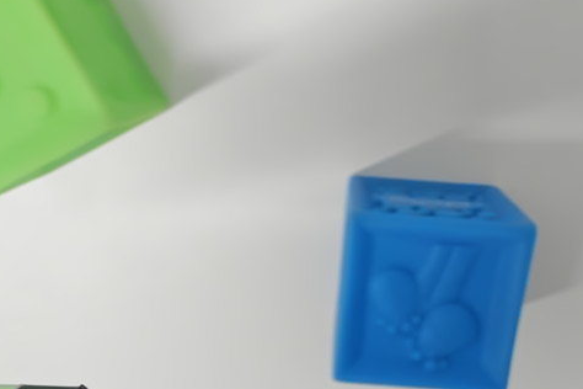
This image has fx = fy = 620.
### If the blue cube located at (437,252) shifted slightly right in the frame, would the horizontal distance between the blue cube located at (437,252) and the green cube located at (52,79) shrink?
no

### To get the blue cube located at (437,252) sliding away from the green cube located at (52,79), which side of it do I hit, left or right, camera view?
left

